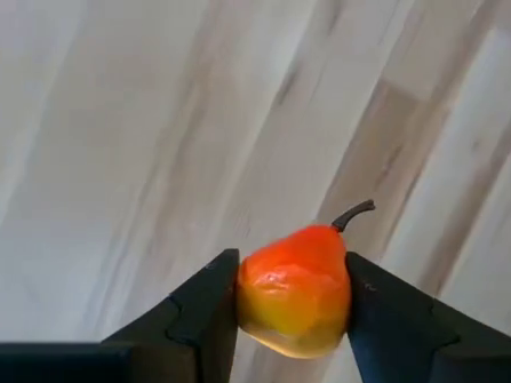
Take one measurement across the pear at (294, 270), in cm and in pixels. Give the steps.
Physical size ≈ 2.6 cm
Edge pixels: (245, 259), (349, 283)
Apparent size = √((349 − 245)² + (283 − 259)²) = 107 px
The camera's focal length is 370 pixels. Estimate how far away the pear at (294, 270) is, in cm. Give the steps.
Depth = focal length × physical size ÷ apparent size = 370 × 2.6 ÷ 107 = 9.0 cm
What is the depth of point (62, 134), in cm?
16.0
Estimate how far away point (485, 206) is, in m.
0.203
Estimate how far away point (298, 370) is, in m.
0.200
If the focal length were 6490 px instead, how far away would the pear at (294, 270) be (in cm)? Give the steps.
Depth = focal length × physical size ÷ apparent size = 6490 × 2.6 ÷ 107 = 157.7 cm
